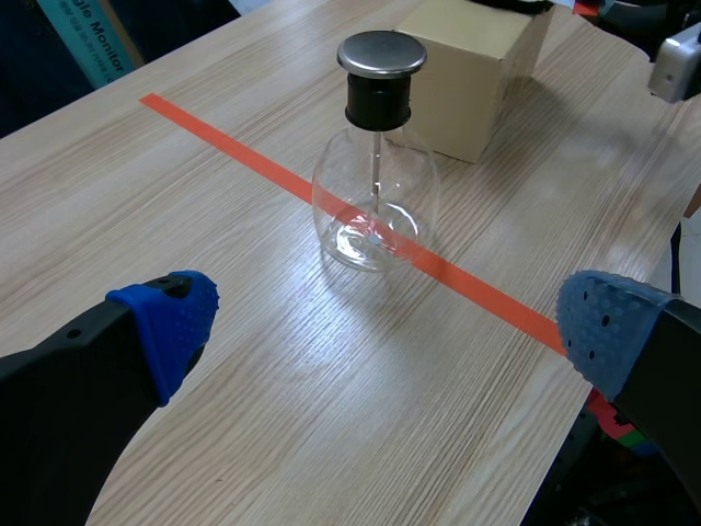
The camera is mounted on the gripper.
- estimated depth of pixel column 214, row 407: 278 mm
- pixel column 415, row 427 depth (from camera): 265 mm
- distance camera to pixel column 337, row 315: 313 mm
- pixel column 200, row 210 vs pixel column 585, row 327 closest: pixel column 585, row 327
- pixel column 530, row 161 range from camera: 402 mm
